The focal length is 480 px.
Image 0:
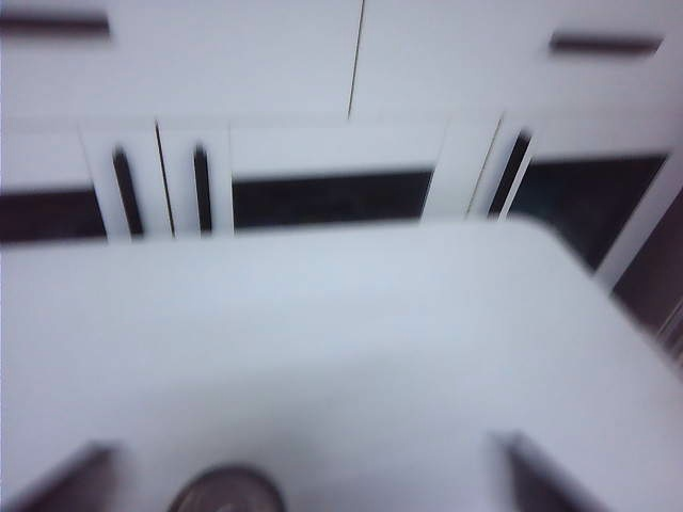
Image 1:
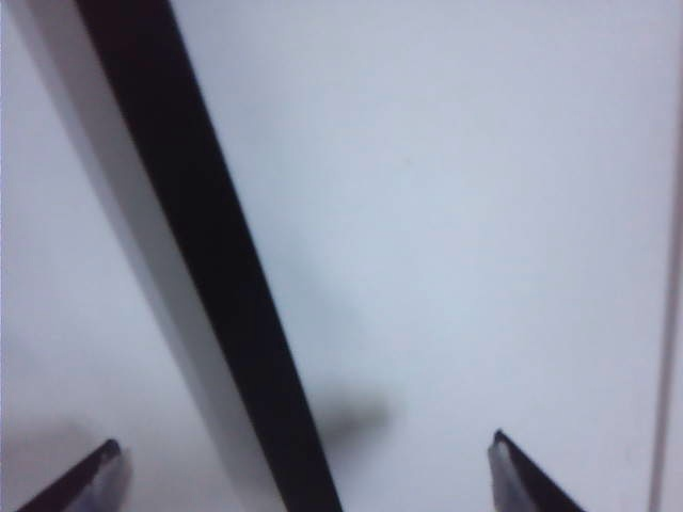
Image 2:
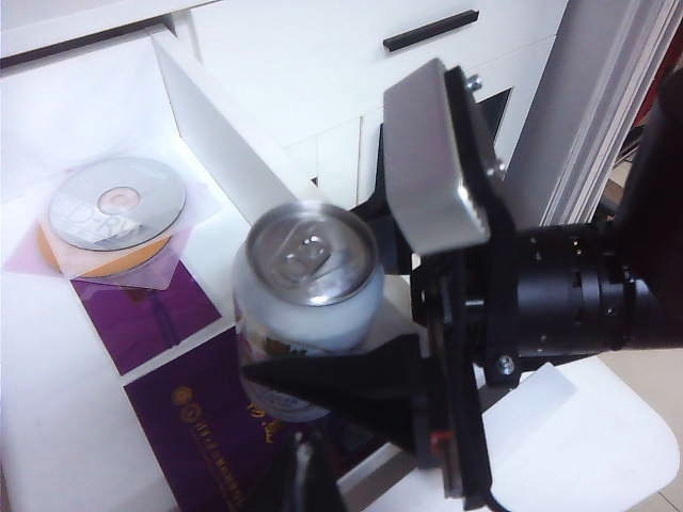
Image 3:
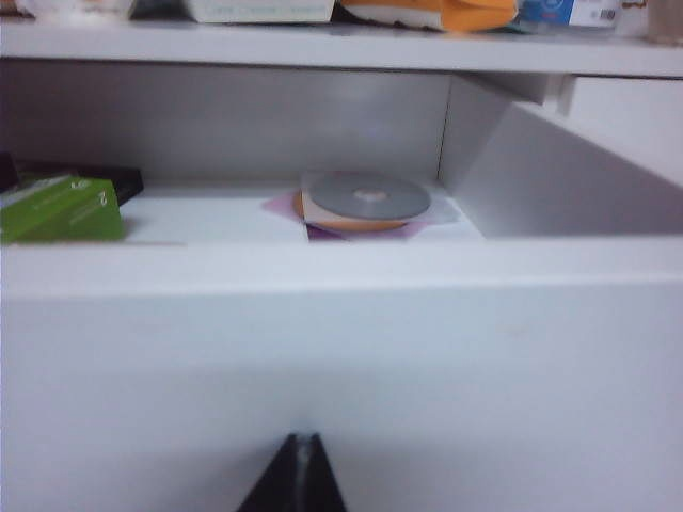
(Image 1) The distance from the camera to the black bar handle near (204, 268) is 102 mm.
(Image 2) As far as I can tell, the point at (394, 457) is 213 mm from the camera.
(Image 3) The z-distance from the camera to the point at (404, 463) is 114 mm.
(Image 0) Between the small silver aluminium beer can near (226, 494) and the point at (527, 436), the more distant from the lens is the point at (527, 436).
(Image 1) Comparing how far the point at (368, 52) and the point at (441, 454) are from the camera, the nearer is the point at (368, 52).
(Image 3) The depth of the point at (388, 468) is 114 mm.
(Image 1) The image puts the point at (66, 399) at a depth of 113 mm.
